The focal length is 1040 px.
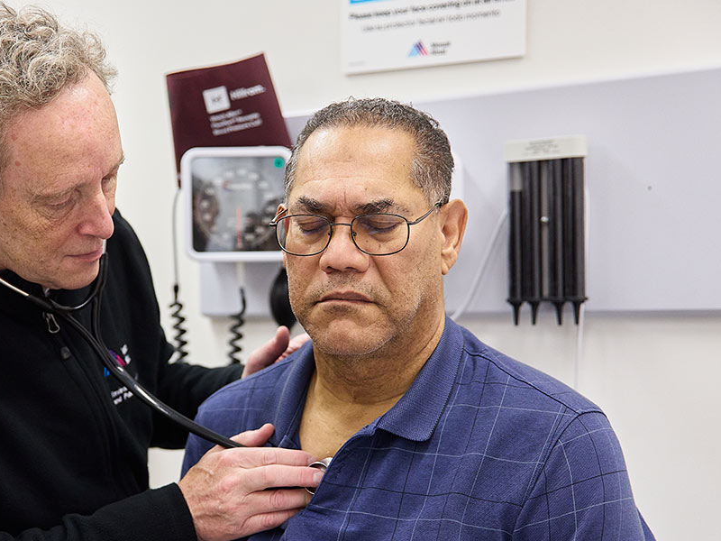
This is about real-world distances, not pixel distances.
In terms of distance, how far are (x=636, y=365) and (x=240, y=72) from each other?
836 millimetres

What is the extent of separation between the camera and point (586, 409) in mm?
1158

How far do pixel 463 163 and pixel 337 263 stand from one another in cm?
73

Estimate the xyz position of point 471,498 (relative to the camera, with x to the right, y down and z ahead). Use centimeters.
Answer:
(11, 24, 113)

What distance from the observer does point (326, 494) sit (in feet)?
3.93

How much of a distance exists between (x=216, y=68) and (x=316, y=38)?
22 cm

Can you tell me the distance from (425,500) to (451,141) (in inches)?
33.3

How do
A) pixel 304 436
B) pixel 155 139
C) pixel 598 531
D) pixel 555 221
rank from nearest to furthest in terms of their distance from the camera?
pixel 598 531, pixel 304 436, pixel 555 221, pixel 155 139

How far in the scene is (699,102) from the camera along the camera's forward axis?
67.6 inches

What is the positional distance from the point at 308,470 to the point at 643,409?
0.79 metres

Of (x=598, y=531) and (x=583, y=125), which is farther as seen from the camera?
(x=583, y=125)

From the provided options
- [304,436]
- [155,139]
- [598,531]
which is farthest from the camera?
[155,139]

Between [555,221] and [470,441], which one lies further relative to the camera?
[555,221]

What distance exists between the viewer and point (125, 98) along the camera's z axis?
208cm

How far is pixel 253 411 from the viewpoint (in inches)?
55.3

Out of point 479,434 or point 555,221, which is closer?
point 479,434

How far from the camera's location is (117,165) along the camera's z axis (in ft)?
4.10

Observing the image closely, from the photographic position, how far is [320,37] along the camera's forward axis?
1948 millimetres

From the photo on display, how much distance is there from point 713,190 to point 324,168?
790 mm

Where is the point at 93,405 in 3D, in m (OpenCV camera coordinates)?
(-0.37, 0.19, 1.40)

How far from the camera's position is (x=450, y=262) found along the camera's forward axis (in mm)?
1272

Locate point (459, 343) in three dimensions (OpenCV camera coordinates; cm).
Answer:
(11, 9, 127)

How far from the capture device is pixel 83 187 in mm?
1181
